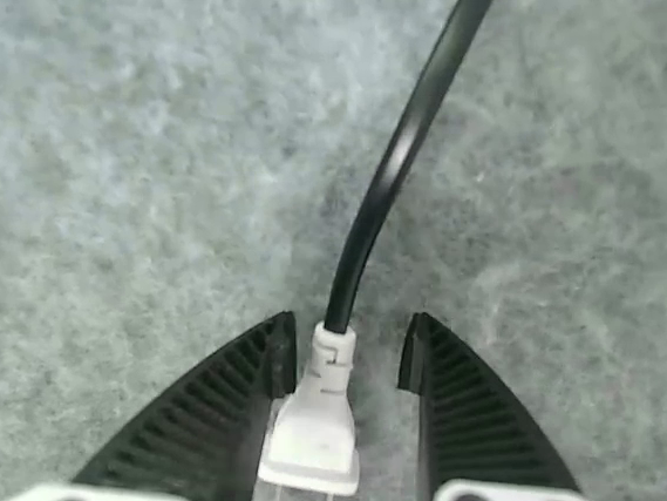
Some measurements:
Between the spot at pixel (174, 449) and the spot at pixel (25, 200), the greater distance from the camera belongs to the spot at pixel (25, 200).
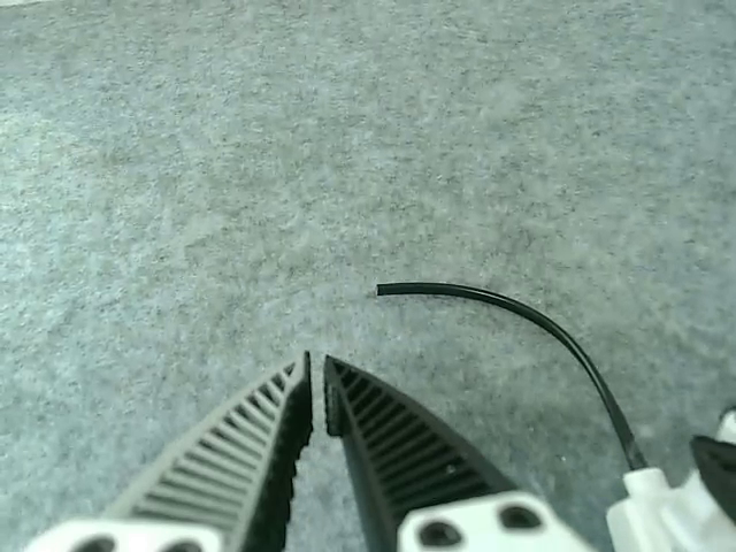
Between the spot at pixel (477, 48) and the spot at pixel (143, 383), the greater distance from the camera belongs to the spot at pixel (477, 48).
